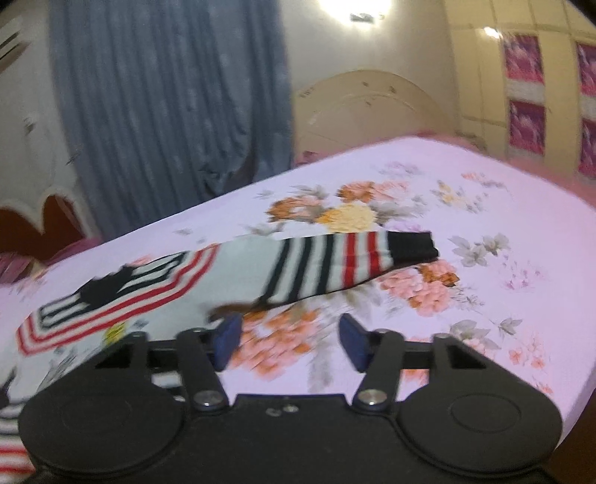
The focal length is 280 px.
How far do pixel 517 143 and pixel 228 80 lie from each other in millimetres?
2462

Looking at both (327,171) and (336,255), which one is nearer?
(336,255)

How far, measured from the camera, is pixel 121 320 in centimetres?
37.0

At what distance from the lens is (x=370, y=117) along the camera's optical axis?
187.8cm

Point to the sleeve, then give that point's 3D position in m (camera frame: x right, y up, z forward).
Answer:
(335, 261), at (0.056, -0.012, 0.411)

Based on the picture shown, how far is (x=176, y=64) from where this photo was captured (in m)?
1.21

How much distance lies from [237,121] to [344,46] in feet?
3.23

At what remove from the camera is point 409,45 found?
1.71 meters

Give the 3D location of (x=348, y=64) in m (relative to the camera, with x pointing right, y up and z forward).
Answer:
(0.360, 1.343, 1.630)

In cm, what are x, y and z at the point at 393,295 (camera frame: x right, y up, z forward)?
(12.0, -5.4, 33.4)

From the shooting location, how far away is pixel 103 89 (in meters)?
1.10

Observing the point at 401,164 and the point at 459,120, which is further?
the point at 459,120

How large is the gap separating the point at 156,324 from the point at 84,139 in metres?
1.56

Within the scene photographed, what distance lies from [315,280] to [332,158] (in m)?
0.58

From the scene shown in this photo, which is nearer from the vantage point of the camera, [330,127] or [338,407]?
[338,407]

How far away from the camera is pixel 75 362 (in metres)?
0.30

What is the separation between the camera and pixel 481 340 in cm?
24.4

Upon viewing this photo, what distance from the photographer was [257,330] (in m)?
0.33
